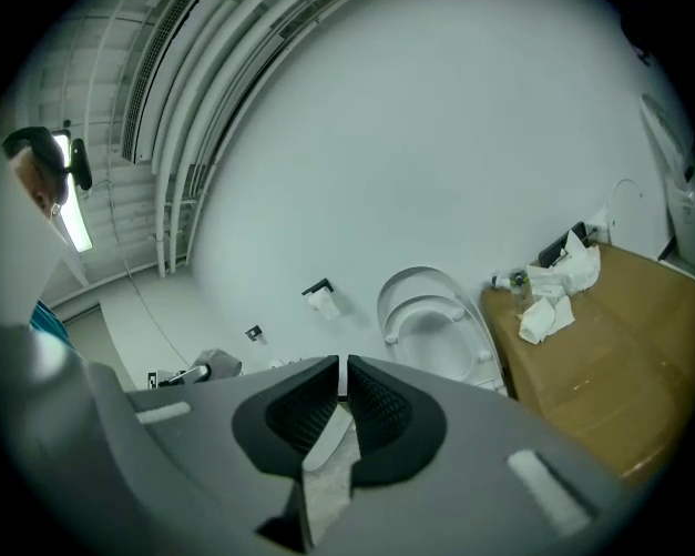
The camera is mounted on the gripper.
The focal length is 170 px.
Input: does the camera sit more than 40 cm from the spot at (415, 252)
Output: Yes
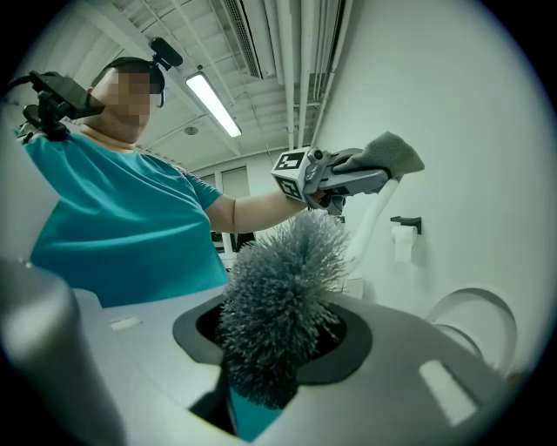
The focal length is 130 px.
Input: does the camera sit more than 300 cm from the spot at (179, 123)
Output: No
